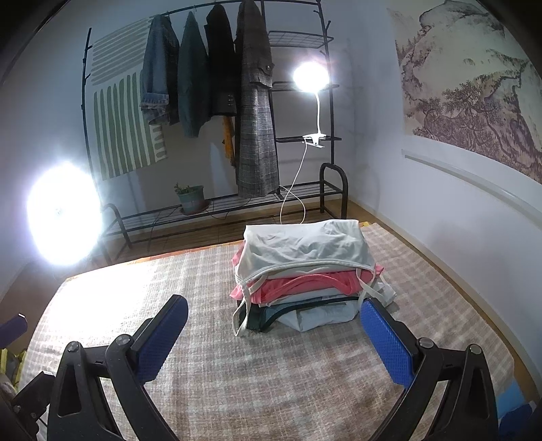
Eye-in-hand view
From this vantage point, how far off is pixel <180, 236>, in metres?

1.296 metres

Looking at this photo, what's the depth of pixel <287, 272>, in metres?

0.343 metres

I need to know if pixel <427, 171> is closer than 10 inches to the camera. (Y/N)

N

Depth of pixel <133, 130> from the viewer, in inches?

31.4 inches

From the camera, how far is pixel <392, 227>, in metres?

1.217 metres

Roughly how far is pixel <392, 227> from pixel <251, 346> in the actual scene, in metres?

1.255 metres

